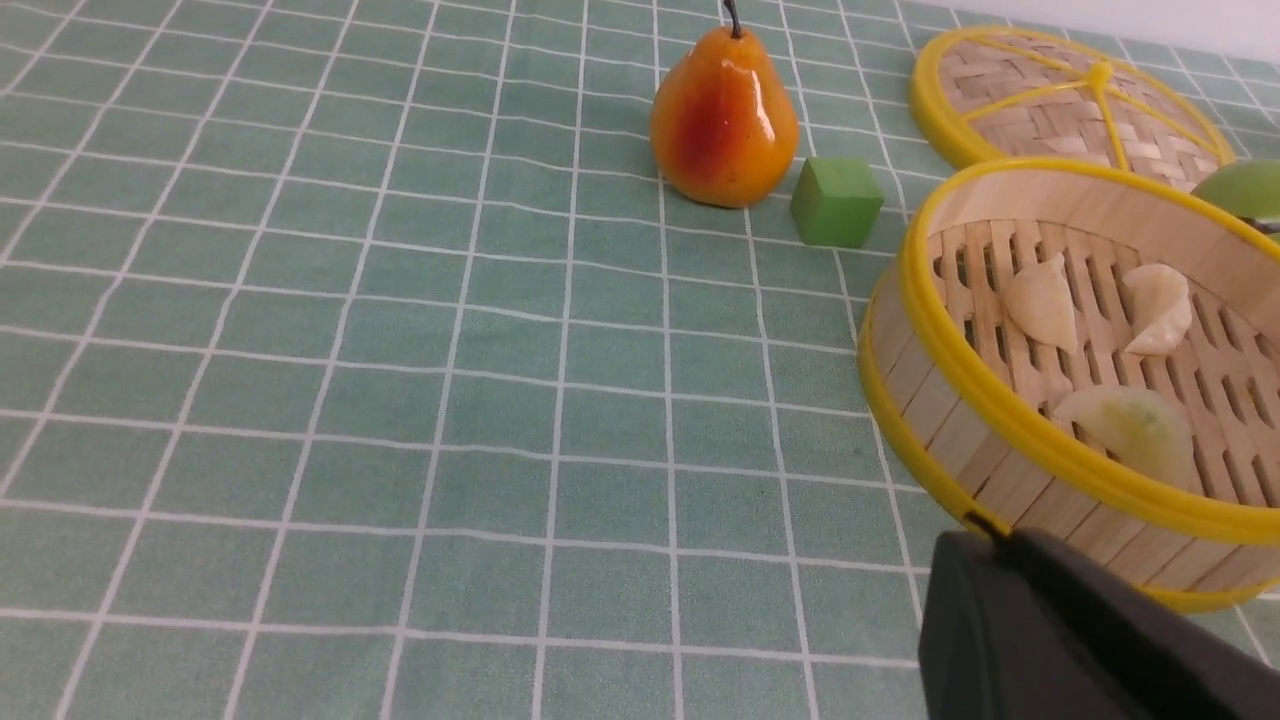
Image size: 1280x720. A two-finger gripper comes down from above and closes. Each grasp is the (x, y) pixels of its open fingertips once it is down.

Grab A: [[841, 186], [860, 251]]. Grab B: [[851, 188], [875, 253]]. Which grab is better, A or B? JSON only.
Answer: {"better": "A", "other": "blocked"}

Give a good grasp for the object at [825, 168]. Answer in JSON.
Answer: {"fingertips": [[778, 222], [888, 228]]}

